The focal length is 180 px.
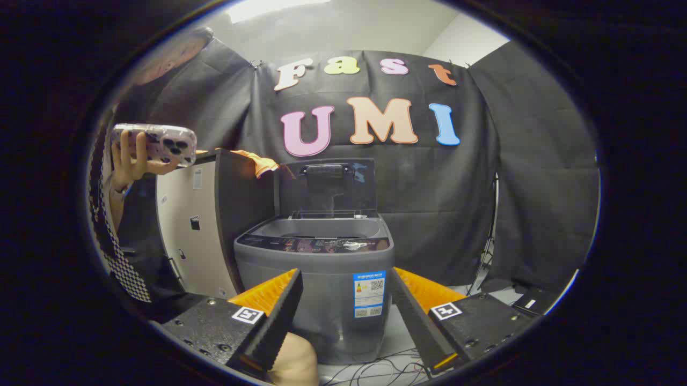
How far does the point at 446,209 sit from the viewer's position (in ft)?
2.550

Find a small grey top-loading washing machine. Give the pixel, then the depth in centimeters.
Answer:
(316,279), 31.6 centimeters

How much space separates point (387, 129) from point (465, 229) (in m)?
0.718

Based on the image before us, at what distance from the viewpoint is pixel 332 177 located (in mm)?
580

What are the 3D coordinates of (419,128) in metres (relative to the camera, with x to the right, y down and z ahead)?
(0.351, -0.402, 0.752)

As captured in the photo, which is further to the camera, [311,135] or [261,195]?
[311,135]

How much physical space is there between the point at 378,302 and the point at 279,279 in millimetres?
323

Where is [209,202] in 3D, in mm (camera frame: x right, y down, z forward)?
(-329, 7, 321)

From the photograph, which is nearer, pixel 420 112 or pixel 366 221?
pixel 366 221

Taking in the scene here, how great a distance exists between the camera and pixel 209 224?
0.325 metres

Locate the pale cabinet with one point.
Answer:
(187,230)

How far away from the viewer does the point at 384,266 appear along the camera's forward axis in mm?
325

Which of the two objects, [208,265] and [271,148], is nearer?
[208,265]

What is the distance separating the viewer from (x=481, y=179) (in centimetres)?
75.4

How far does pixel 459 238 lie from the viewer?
2.596ft

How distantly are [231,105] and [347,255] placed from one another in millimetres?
1090

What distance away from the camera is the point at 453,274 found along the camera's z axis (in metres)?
0.821

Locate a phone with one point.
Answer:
(155, 143)

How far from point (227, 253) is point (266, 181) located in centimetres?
32.5

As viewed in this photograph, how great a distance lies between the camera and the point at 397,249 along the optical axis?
81.3 cm
